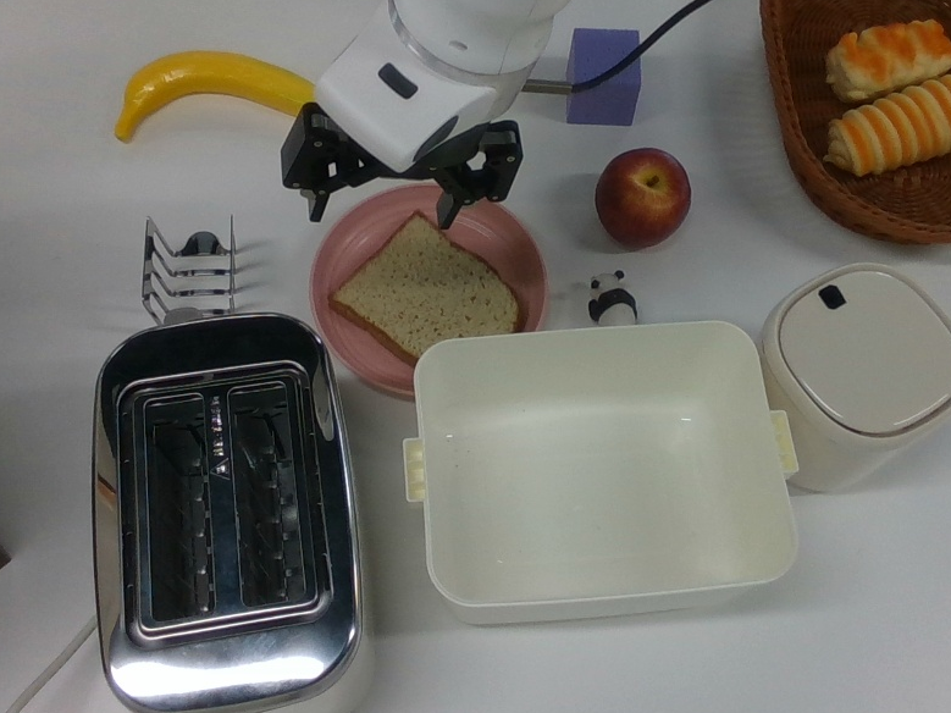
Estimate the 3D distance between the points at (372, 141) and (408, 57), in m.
0.05
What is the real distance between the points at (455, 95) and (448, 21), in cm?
4.0
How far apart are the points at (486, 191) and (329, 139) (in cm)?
12.1
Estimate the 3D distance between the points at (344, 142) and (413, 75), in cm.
14.7
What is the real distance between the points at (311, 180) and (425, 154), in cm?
10.1
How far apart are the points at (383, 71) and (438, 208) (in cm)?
22.2
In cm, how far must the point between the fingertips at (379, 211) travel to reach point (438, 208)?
4.4
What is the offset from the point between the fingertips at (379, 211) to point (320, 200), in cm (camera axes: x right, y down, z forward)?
-3.5, -0.3, -4.3
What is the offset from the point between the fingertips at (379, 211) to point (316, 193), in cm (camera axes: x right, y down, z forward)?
-3.7, -0.7, -4.4
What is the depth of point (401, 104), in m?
0.56
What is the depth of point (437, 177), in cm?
69.5
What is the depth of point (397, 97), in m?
0.56
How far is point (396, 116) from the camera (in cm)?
55.5
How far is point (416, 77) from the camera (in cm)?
56.0
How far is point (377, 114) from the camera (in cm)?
55.3
